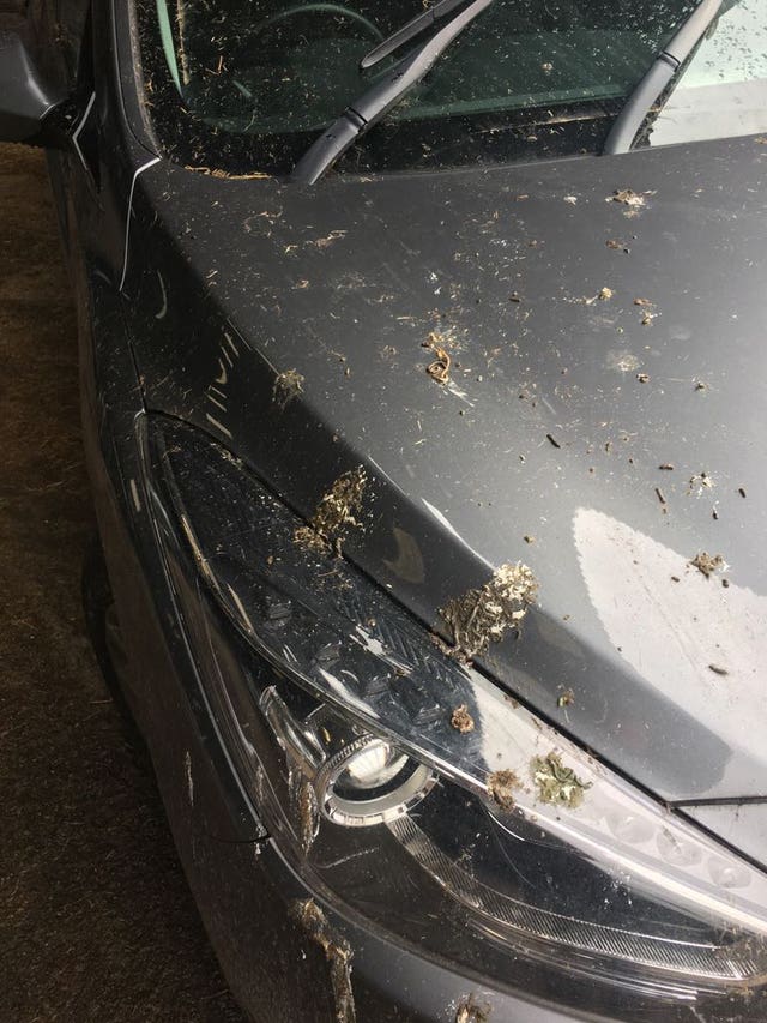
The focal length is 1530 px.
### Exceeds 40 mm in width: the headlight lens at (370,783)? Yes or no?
yes

